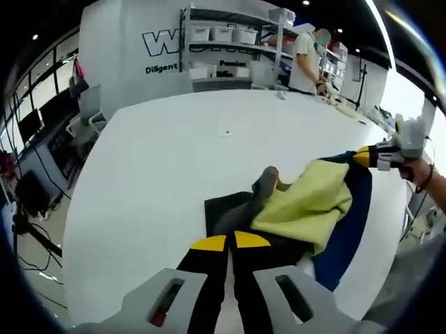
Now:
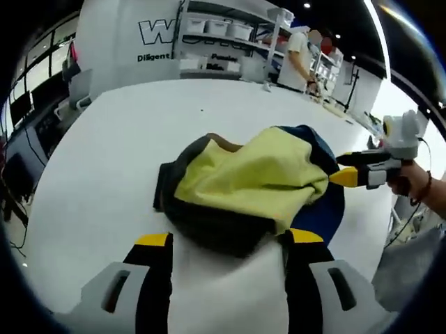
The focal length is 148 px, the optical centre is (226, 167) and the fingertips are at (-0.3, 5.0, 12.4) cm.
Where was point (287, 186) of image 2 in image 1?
[321, 211]
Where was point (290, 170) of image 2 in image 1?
[329, 197]
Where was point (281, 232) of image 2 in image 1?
[318, 252]
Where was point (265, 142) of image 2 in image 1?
[312, 176]
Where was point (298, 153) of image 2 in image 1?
[337, 181]
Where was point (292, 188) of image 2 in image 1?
[323, 212]
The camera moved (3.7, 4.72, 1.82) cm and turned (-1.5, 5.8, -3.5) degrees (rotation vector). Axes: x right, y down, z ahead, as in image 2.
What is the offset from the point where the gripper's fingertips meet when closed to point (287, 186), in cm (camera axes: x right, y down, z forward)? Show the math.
In image 1: (321, 211)
Lens distortion: too large to triangulate
Estimated depth ≈ 17.3 cm
Right of the camera ≈ 7.7 cm
Down from the camera ≈ 2.5 cm
Offset = (right, down, depth) − fingertips = (7.7, 2.5, 17.3) − (-0.3, 5.0, 12.4) = (8.0, -2.5, 4.9) cm
Between the fingers? no
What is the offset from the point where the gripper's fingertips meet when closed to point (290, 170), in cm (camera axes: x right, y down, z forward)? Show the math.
In image 1: (329, 197)
Lens distortion: too large to triangulate
Estimated depth ≈ 17.0 cm
Right of the camera ≈ 8.0 cm
Down from the camera ≈ 0.4 cm
Offset = (right, down, depth) − fingertips = (8.0, 0.4, 17.0) − (-0.3, 5.0, 12.4) = (8.3, -4.6, 4.6) cm
Between the fingers? no
